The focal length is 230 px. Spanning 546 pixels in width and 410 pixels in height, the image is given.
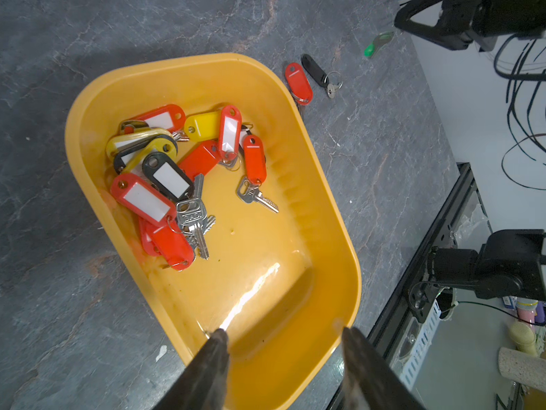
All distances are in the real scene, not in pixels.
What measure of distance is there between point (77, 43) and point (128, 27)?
0.138 feet

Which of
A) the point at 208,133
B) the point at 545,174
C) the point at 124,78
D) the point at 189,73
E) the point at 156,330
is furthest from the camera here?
the point at 545,174

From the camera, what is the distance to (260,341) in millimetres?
232

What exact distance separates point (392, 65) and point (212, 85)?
0.385 metres

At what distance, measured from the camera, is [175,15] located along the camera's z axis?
0.748 feet

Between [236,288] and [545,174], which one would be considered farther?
[545,174]

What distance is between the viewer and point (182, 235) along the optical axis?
0.200 m

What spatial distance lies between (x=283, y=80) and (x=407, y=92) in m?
0.302

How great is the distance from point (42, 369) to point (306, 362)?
18.9cm

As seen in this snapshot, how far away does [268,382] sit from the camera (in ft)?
0.637

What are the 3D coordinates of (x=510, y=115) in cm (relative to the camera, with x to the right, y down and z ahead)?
(48.8, -17.2, 44.5)

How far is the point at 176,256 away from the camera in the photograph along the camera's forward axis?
194 mm

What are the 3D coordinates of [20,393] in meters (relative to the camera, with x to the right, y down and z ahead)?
(-0.160, 0.112, 0.154)

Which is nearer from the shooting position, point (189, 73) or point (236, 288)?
point (189, 73)

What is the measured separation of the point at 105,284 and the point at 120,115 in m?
0.118

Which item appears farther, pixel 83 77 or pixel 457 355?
pixel 457 355

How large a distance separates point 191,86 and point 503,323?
860mm

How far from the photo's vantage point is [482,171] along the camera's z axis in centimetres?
52.5

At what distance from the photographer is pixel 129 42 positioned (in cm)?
20.7

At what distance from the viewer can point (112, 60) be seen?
0.652ft

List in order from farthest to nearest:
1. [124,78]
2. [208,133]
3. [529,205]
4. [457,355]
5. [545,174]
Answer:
[529,205] > [545,174] > [457,355] > [208,133] > [124,78]

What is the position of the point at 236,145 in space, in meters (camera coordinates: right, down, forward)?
(-0.035, -0.055, 0.232)

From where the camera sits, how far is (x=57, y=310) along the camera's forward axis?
166 mm
